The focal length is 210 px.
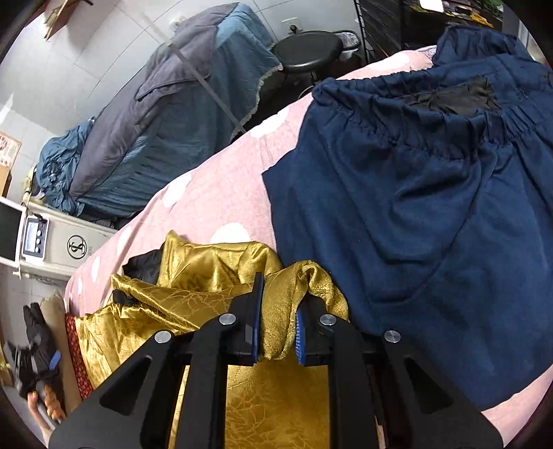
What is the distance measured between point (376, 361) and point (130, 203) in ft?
5.260

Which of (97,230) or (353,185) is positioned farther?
(97,230)

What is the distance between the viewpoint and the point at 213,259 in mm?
192

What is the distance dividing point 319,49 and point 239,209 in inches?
30.09

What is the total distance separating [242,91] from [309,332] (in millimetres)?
717

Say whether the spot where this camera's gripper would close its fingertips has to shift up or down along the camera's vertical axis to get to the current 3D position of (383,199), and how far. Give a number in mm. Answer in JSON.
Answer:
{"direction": "up", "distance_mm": 49}

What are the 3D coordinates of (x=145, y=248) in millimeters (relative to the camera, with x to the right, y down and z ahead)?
(-236, 46, 328)

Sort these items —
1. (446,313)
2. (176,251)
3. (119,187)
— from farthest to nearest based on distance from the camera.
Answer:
(119,187), (176,251), (446,313)

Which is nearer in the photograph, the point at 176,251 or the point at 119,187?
the point at 176,251

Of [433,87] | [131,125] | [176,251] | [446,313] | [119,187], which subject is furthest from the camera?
[119,187]

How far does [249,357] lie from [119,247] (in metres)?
0.458

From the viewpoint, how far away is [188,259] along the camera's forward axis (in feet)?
0.673

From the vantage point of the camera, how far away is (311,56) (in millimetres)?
601

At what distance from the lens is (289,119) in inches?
9.79

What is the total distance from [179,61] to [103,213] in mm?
1477

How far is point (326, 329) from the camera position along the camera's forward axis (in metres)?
0.072

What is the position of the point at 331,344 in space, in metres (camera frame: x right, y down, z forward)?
(0.020, 0.044, 0.066)

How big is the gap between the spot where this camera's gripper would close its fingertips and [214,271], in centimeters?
8.4

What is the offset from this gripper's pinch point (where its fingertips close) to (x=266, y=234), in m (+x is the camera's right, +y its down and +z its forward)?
(-0.011, -0.025, 0.097)

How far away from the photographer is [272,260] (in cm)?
16.6

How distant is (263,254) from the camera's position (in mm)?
171

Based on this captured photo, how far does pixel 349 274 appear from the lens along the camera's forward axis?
10.8cm

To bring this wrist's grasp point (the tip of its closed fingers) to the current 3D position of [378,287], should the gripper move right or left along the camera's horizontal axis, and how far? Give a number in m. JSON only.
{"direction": "right", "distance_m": 0.054}

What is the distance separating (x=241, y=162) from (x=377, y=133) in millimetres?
205

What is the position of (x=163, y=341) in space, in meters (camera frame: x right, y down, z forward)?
(-0.041, 0.043, 0.060)

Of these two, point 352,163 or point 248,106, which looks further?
point 248,106

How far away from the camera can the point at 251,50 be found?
495 mm
